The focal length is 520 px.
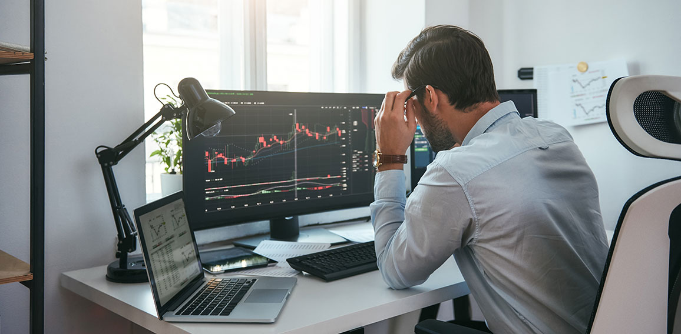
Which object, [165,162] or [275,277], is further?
[165,162]

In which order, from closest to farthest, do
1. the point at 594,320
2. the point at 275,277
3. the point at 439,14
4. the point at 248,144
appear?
the point at 594,320 → the point at 275,277 → the point at 248,144 → the point at 439,14

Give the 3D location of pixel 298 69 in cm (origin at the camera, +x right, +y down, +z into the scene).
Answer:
(-18, -43, 229)

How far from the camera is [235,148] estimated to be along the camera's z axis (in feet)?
4.88

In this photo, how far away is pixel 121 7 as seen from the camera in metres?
1.44

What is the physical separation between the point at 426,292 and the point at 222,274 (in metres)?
0.51

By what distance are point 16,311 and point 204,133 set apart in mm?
665

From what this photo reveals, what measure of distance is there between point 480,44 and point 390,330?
1.27 metres

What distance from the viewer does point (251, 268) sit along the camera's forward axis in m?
1.36

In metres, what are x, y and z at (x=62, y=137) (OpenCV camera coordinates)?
(-0.72, -0.08, 1.35)

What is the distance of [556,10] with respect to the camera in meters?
2.36

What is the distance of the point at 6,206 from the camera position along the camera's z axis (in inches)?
50.0

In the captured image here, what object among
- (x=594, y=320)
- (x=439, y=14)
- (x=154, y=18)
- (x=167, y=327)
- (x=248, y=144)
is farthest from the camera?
(x=439, y=14)

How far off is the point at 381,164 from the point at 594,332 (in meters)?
0.65

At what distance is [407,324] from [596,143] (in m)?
1.12

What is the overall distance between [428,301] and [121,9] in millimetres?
1127

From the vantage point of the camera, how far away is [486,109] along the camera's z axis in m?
1.25

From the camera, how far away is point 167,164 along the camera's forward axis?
5.26ft

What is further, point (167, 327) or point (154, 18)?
point (154, 18)

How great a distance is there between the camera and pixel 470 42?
122 centimetres

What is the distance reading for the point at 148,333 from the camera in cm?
150

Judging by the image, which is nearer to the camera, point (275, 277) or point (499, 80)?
point (275, 277)

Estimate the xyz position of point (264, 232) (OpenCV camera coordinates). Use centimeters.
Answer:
(-27, 23, 184)
